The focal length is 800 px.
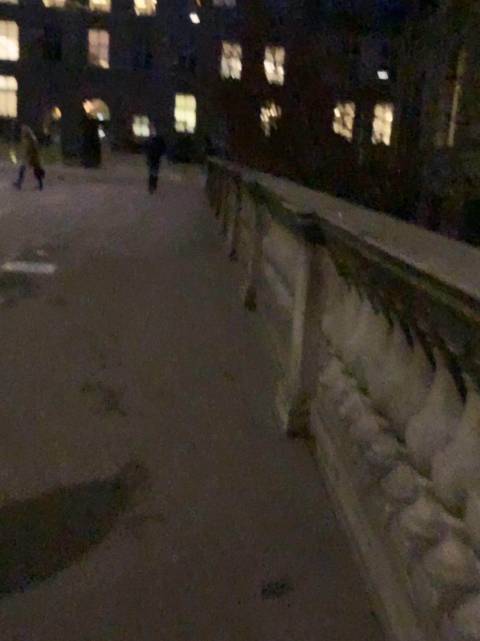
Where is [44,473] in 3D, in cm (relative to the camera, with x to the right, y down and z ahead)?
(-79, 62, 325)

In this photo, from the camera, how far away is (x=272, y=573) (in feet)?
8.24

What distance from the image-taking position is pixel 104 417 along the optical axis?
3.93 metres

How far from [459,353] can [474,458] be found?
25 cm

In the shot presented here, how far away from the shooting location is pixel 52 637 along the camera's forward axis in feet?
7.01

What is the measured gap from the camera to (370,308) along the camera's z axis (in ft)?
9.74

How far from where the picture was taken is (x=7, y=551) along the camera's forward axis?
2.60 meters

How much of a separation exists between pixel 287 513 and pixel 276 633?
78 centimetres

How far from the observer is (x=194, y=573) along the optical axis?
2502 millimetres

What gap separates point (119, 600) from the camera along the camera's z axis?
2.34 meters

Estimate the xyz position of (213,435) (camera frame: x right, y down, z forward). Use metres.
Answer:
(-0.13, 0.54, 3.74)

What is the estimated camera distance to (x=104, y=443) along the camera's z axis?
11.8 ft

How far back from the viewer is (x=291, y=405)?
382 cm

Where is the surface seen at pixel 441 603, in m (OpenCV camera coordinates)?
(0.49, 0.68, 1.88)
